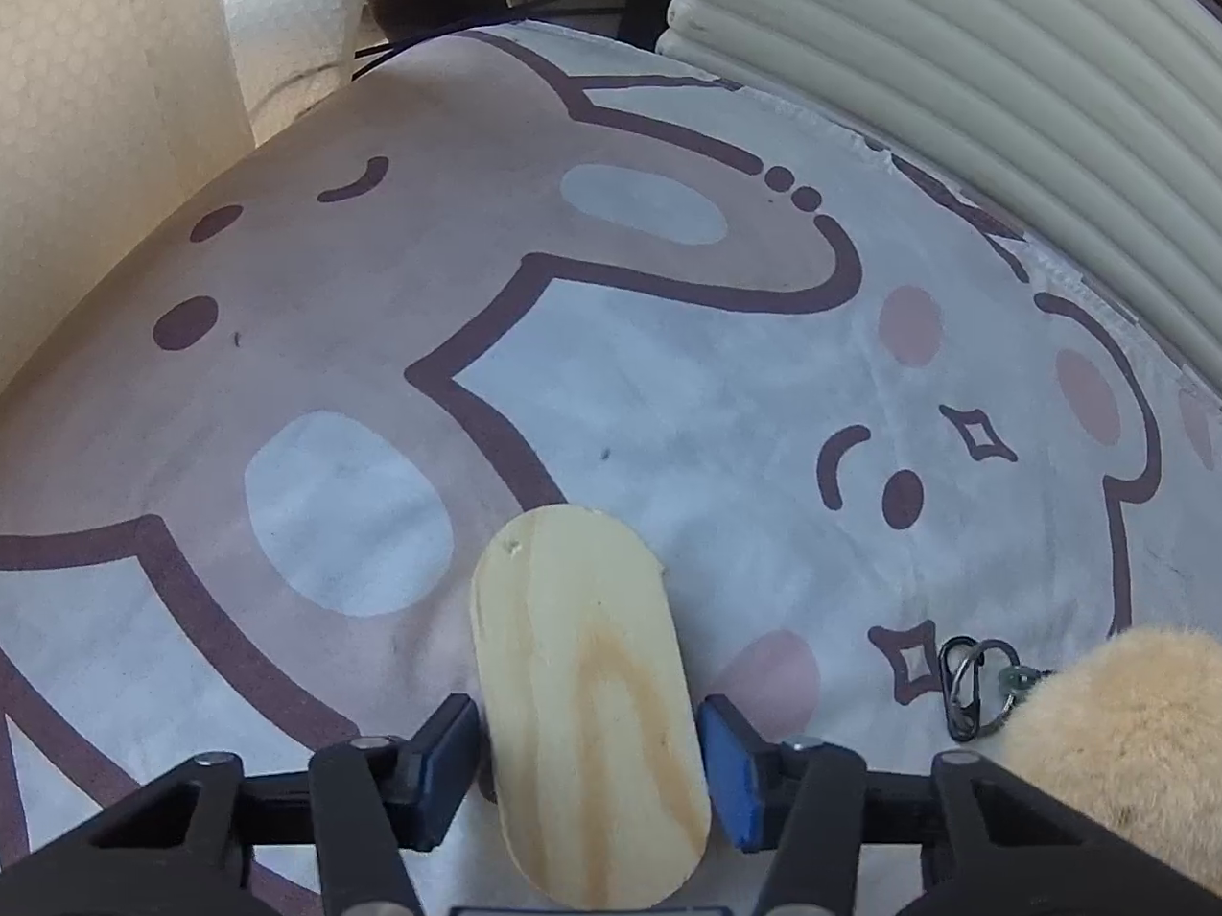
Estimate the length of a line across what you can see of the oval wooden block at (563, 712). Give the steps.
Physical size ~ 4.3 cm
Edges: (487, 726), (687, 690)
Apparent size = sqrt((687 - 487)**2 + (726 - 690)**2) = 203 px
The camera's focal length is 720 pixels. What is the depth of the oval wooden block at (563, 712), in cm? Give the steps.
Depth = focal length * physical size / apparent size = 720 * 4.3 / 203 = 15.3 cm
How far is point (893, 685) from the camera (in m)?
0.188
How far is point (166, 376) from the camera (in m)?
0.191
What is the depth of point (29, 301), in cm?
18.7
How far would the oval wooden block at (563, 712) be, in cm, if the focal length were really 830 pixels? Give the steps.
Depth = focal length * physical size / apparent size = 830 * 4.3 / 203 = 17.6 cm
